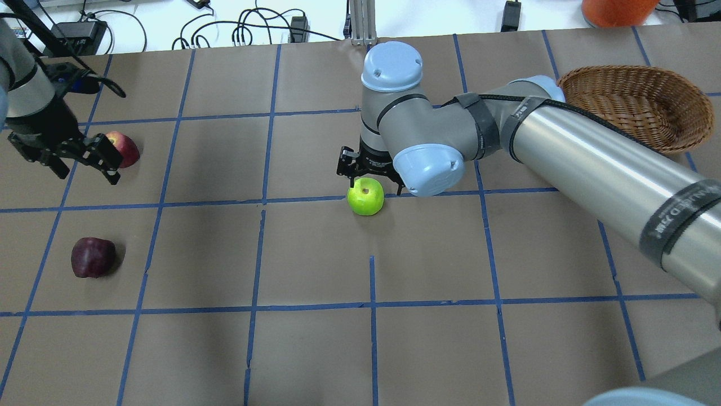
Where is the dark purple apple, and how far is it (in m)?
(92, 256), 0.790 m
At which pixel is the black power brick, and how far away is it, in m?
(297, 36), 1.168 m
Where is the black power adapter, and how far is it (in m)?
(511, 17), 1.157 m
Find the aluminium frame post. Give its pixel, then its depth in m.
(363, 30), 1.026 m
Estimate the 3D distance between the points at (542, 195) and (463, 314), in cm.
31.7
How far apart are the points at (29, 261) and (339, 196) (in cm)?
69.7
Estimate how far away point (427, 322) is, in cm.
76.7
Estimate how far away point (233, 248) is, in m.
0.854
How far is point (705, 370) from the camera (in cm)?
19.8
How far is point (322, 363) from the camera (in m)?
0.744
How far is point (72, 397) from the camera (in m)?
0.745
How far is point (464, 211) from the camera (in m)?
0.859
